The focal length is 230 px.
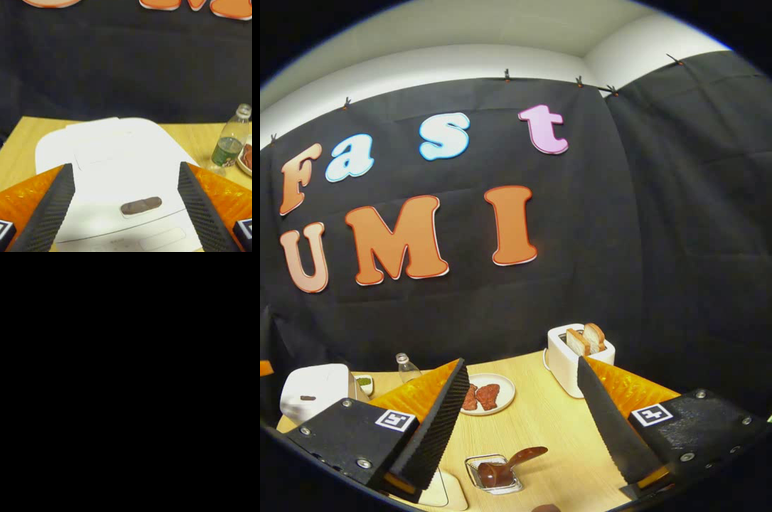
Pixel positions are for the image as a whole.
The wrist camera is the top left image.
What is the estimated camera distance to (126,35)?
592mm

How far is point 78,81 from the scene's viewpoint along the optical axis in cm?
71.8

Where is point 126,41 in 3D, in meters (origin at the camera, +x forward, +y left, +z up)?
(0.607, -0.001, 0.274)

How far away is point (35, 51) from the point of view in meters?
0.656

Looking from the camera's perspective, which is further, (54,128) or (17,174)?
(54,128)

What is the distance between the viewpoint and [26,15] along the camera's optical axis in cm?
56.9

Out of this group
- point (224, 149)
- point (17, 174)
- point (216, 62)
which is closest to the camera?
point (224, 149)

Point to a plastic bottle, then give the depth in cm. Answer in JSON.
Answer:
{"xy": [230, 142], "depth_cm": 43.3}

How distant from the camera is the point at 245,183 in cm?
49.9

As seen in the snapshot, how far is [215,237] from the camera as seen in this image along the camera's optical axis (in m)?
0.087

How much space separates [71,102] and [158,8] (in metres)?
0.469

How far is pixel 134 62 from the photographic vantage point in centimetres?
65.4

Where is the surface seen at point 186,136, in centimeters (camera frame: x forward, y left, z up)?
(67.2, -18.2, -4.0)

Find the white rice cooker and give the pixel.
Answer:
(102,153)

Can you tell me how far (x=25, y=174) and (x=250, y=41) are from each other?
0.765m

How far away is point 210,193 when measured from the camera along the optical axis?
11.9cm

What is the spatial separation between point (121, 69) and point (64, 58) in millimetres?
190

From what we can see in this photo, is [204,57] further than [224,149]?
Yes

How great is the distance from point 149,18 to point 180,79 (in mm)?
239
